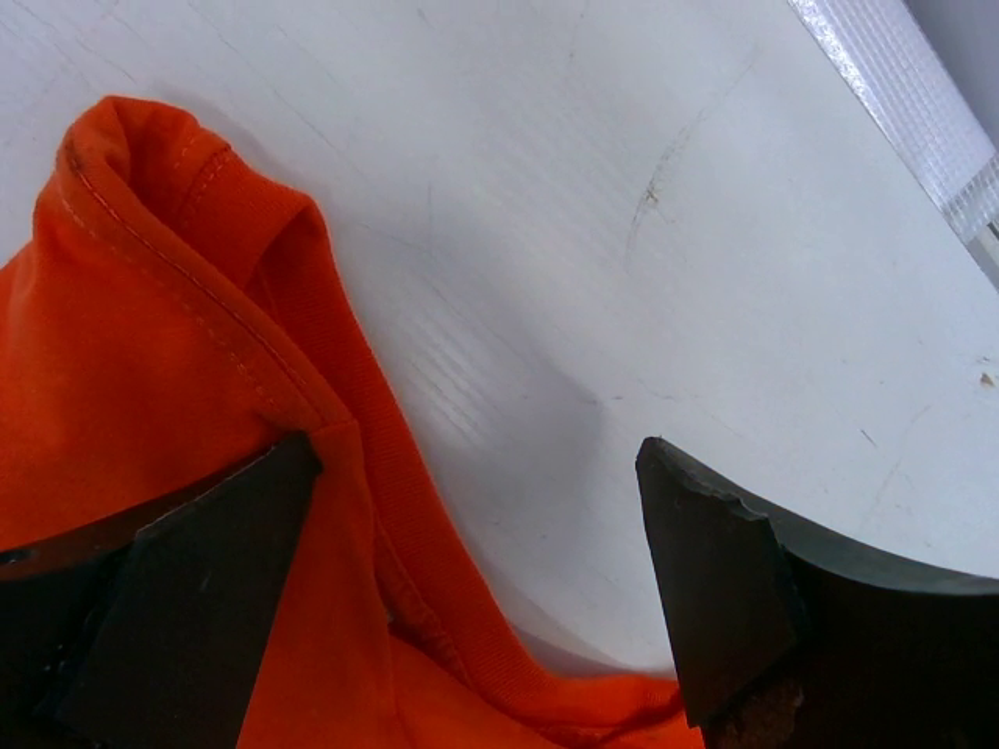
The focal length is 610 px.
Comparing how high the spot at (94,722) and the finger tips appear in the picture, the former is lower.
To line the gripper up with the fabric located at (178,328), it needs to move 2.3 inches to the left.
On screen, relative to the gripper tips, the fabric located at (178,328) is higher.
